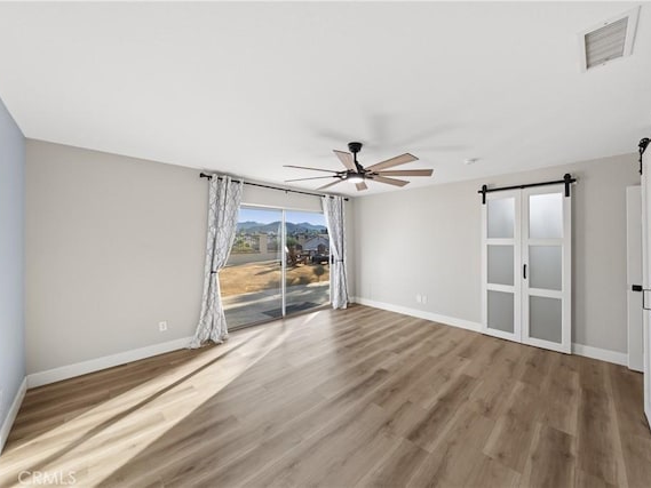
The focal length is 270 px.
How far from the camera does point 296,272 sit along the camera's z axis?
17.7 ft

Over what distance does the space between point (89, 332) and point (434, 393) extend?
3840 mm

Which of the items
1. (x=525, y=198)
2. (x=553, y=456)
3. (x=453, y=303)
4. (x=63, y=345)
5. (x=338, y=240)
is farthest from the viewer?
(x=338, y=240)

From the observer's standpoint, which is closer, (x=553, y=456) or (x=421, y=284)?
(x=553, y=456)

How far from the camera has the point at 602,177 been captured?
125 inches

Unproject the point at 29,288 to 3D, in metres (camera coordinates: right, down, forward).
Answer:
(-3.03, 0.46, 2.88)

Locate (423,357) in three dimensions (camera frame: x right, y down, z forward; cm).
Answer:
(128, 146, 337)

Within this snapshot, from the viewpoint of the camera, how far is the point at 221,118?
2336 millimetres

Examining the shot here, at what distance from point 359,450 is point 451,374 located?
1.56 meters

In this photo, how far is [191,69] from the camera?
1670mm

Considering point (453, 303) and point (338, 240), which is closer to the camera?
point (453, 303)

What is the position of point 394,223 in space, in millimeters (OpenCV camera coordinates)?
(1462, -432, 5509)

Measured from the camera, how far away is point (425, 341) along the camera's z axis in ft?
12.8

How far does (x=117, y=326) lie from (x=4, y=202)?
1.75 meters

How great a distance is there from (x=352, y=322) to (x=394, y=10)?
4.41 metres

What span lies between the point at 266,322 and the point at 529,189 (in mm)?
4738

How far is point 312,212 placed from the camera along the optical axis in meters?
5.53

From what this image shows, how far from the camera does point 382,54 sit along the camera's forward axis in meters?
1.49

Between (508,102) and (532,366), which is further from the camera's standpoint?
(532,366)

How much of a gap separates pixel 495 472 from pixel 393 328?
2805mm

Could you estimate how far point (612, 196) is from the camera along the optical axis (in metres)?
3.12

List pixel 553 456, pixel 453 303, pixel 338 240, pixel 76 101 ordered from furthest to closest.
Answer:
pixel 338 240 > pixel 453 303 > pixel 76 101 > pixel 553 456

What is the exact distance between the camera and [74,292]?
3.10 metres
